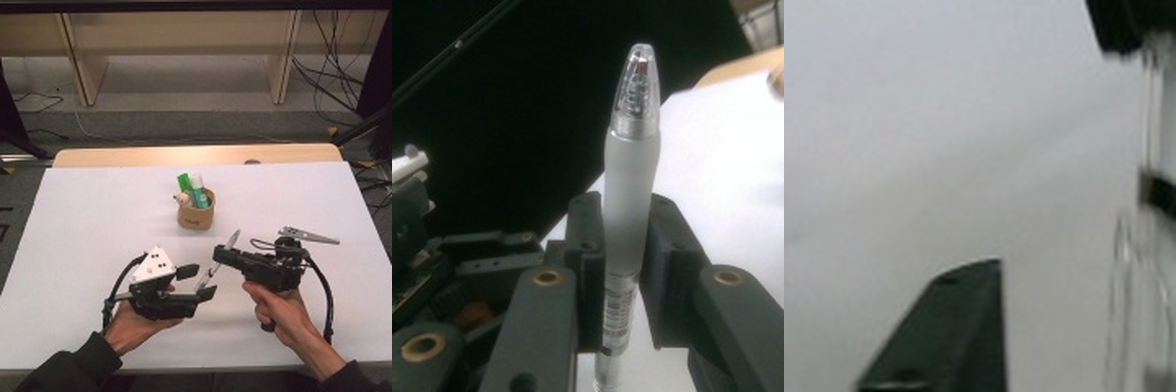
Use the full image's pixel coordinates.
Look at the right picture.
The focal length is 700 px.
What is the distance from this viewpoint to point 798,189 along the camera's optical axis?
30.2 centimetres

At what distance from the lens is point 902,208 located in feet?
0.969

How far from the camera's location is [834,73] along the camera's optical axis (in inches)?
14.83

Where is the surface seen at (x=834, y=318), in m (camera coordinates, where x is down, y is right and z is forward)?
(0.042, -0.048, 0.248)

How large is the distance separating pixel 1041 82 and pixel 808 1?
15.0 centimetres

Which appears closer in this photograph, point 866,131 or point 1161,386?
point 1161,386

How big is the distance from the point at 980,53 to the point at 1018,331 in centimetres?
20.0

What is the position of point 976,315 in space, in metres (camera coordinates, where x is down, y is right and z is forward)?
(0.015, 0.000, 0.087)

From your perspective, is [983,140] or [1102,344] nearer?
[1102,344]

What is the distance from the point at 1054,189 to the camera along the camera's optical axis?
1.011 ft

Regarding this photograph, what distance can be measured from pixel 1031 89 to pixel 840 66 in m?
0.097

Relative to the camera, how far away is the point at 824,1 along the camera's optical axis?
1.443ft

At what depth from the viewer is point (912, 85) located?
0.370 meters

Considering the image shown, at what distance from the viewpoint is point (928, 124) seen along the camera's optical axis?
1.129ft

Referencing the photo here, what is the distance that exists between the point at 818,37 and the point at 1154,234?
33.4 cm

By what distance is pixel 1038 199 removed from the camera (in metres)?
0.302

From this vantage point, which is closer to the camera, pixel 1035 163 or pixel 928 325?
pixel 928 325
